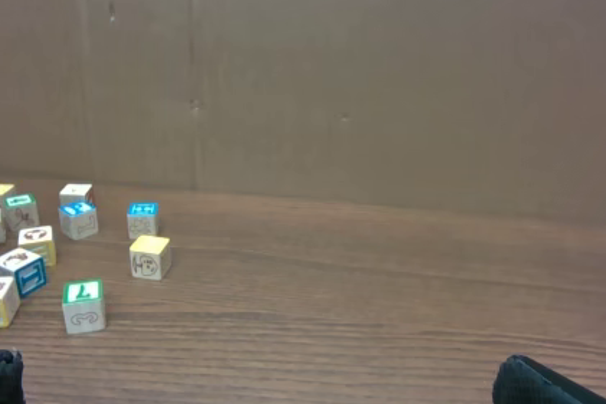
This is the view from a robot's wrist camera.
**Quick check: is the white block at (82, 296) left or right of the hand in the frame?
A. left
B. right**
A

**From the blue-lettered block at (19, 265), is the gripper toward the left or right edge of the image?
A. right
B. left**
A

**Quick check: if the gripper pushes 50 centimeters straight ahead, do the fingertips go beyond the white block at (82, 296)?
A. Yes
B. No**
A

